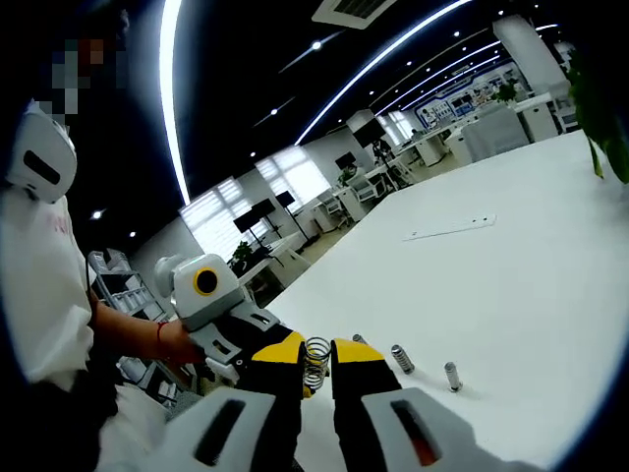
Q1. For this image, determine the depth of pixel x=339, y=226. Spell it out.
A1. Sixteen feet

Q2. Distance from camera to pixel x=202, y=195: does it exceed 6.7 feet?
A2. Yes

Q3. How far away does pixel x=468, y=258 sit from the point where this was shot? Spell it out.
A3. One foot

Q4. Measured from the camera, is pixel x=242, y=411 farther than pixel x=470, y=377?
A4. No

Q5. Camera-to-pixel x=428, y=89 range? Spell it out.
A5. Sixteen feet

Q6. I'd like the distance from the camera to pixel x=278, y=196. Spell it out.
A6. Sixteen feet

